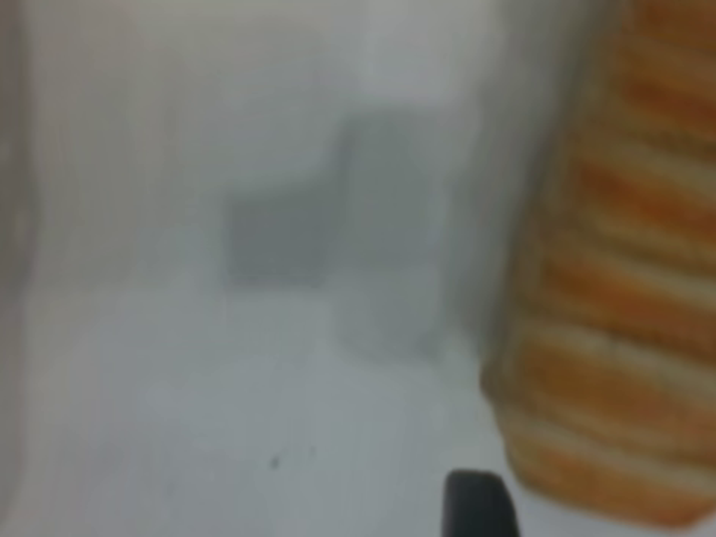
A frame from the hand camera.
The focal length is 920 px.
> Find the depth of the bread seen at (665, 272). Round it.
about 17 centimeters
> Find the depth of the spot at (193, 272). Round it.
about 20 centimeters
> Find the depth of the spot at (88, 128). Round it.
about 19 centimeters
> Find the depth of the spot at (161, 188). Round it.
about 20 centimeters
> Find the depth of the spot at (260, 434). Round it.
about 22 centimeters
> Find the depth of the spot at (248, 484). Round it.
about 22 centimeters
